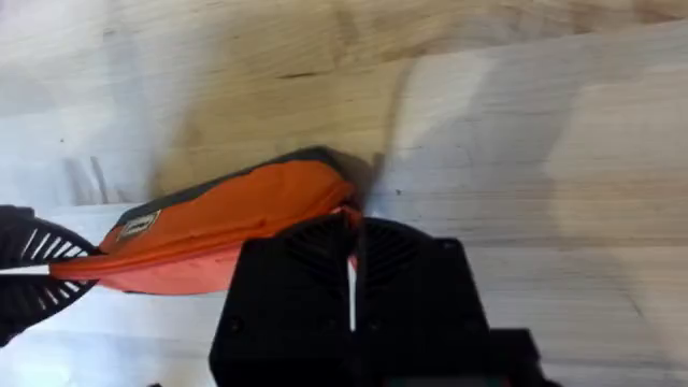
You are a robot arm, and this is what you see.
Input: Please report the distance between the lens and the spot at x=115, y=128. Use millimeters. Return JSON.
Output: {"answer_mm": 357}
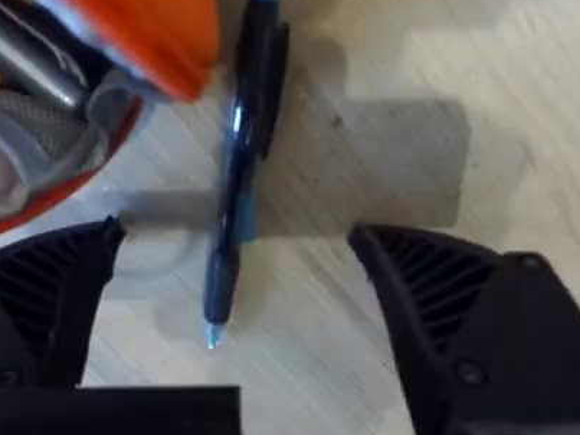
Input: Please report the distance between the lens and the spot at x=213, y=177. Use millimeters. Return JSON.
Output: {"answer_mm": 199}
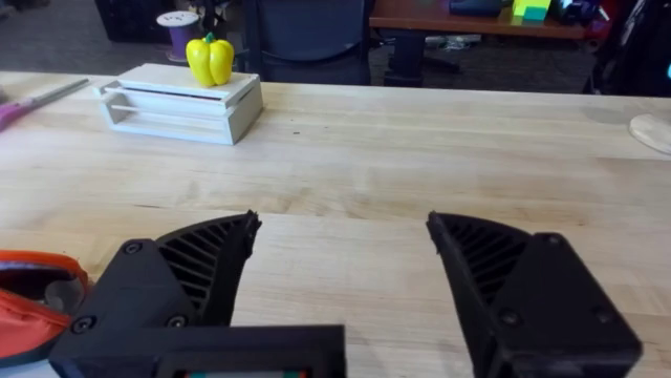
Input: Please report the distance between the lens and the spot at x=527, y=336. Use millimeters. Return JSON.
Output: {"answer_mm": 102}
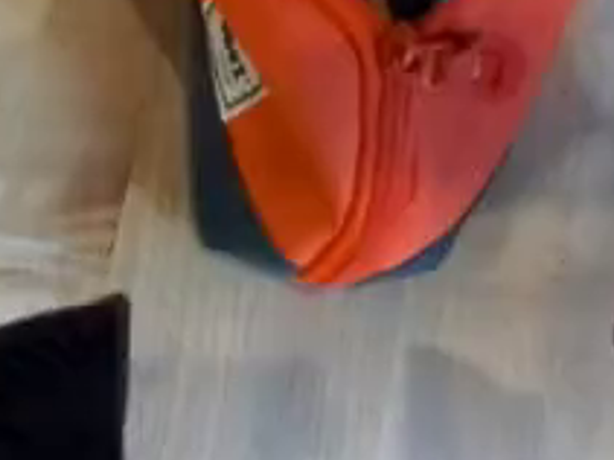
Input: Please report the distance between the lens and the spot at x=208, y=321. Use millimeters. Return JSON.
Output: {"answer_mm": 330}
